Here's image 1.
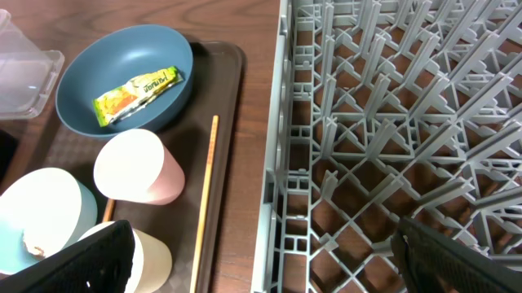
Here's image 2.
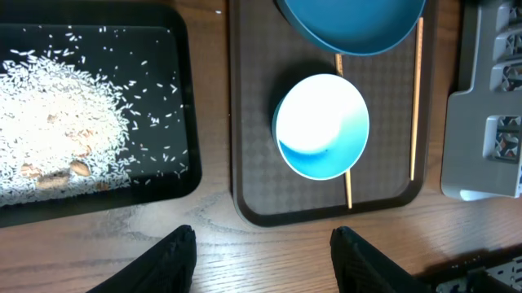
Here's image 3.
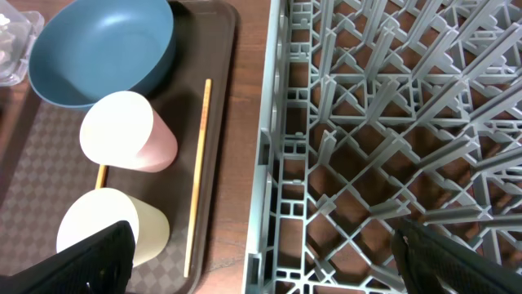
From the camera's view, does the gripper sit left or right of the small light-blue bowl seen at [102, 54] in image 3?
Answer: right
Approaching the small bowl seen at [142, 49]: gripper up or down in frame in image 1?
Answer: up
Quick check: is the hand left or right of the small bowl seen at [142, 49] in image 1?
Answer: right
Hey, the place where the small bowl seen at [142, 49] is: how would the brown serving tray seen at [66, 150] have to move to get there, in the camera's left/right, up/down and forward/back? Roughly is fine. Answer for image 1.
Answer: right: 100 mm, up: 164 mm, forward: 33 mm
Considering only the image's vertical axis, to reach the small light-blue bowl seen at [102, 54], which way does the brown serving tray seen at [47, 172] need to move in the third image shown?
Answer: up
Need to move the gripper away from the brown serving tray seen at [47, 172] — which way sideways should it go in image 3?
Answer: right
